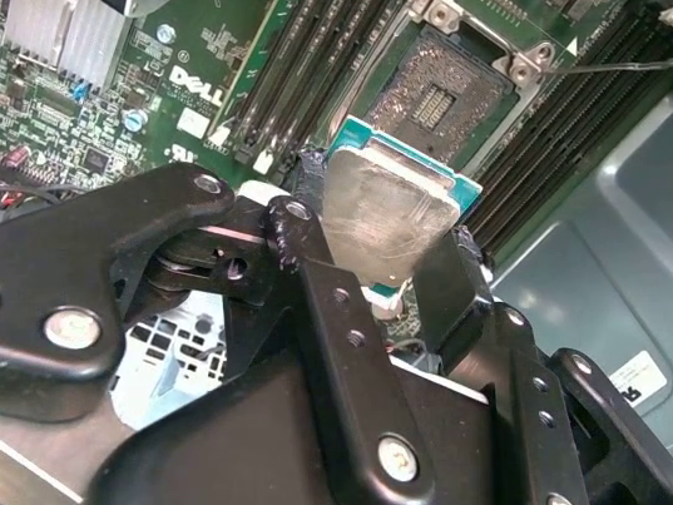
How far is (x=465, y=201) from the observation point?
5.69 inches

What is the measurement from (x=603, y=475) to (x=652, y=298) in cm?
12.3

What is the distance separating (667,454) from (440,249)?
0.07 meters

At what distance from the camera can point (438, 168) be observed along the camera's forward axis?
140 millimetres

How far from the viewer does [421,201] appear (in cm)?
14.3

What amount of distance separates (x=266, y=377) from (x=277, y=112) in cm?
18.6

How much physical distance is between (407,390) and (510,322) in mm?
44

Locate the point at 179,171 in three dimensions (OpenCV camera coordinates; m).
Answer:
(-0.032, -0.017, 0.102)

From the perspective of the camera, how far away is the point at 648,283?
19.7cm

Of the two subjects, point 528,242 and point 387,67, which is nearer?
point 387,67

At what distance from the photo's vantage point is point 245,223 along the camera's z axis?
109mm

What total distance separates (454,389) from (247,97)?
7.08 inches

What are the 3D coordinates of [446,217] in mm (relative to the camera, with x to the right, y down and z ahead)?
(32, -10, 145)

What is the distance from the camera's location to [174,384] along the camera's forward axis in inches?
9.25

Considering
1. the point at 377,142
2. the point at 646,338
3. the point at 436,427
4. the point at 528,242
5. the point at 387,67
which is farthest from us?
the point at 528,242

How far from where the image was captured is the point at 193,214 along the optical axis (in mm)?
94

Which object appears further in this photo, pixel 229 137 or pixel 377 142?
pixel 229 137

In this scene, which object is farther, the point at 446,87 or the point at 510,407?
the point at 446,87

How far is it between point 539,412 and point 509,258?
0.21m

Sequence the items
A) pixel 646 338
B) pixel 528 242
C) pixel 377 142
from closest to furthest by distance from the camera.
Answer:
pixel 377 142 < pixel 646 338 < pixel 528 242

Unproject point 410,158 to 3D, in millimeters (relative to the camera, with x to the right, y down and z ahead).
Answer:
(21, -26, 137)

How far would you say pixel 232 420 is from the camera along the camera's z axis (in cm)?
6.3

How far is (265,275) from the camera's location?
0.355ft
